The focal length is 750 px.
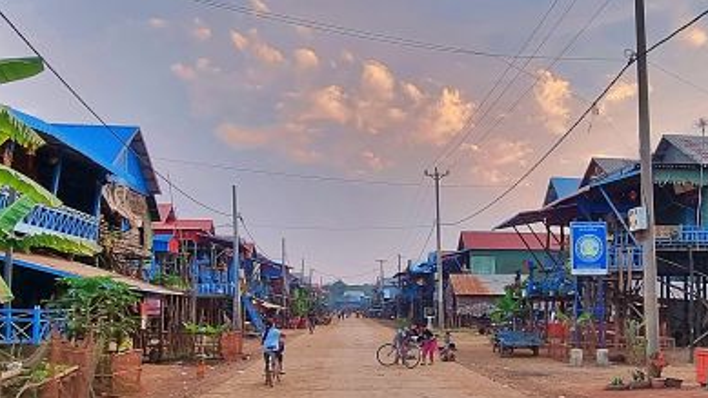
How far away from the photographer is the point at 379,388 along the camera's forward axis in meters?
17.3

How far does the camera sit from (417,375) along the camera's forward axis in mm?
20903

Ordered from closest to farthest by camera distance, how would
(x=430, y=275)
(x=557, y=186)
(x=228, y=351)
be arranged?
1. (x=228, y=351)
2. (x=557, y=186)
3. (x=430, y=275)

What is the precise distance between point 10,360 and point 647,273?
42.5 ft

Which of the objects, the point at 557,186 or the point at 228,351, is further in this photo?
the point at 557,186

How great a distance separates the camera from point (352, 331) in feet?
184

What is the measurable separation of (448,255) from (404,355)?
111 ft

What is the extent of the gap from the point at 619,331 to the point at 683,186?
24.5 ft

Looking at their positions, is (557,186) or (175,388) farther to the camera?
(557,186)

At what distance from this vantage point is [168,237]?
41.1 m

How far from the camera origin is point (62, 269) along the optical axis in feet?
69.2

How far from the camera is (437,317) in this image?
56112 millimetres

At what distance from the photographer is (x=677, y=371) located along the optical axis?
19897 mm

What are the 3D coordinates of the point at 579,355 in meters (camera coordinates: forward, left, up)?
(23.37, -7.48, -5.15)

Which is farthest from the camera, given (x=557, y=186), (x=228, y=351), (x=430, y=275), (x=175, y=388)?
(x=430, y=275)

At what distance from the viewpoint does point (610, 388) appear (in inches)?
641

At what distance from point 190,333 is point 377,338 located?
62.0 ft

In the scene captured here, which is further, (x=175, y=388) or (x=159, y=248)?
(x=159, y=248)

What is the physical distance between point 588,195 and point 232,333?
15894mm

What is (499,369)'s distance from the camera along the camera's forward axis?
2250 centimetres

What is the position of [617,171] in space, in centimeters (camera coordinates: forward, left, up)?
(3156, -1159, 116)

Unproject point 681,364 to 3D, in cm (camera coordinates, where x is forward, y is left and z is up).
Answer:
(2253, -1065, -535)

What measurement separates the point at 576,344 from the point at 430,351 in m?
5.29
